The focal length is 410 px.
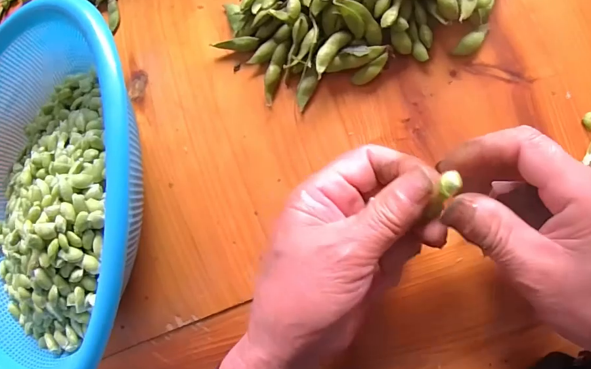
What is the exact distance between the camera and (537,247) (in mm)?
153

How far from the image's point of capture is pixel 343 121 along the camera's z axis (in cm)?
26.4

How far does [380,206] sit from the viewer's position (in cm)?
18.5

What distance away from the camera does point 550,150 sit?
0.495 feet

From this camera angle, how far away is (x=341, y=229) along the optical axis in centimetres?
18.2

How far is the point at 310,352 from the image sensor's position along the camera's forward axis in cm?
18.3

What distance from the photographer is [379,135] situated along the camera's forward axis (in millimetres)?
257

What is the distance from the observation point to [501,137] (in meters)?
0.167

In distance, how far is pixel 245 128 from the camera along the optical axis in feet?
0.927
